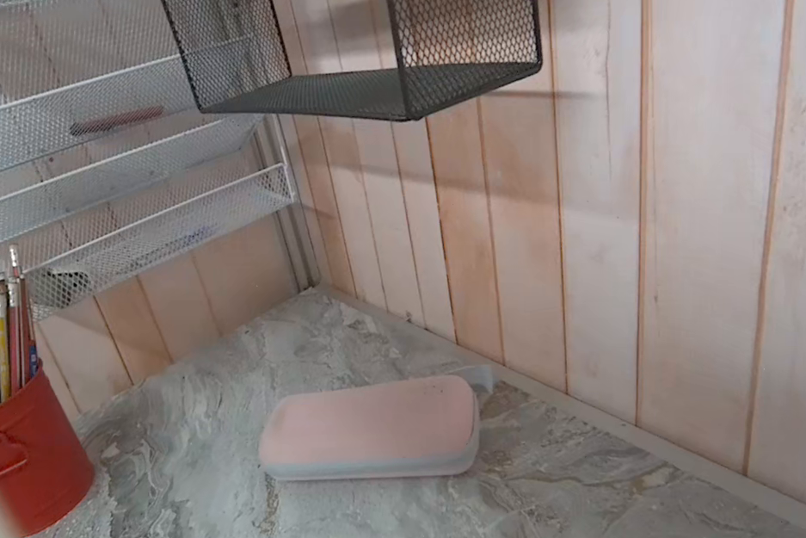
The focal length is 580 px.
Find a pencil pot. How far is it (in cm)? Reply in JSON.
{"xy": [27, 452], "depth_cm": 47.4}
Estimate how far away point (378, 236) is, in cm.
67.1
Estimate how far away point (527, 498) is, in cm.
39.6
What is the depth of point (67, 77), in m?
0.618
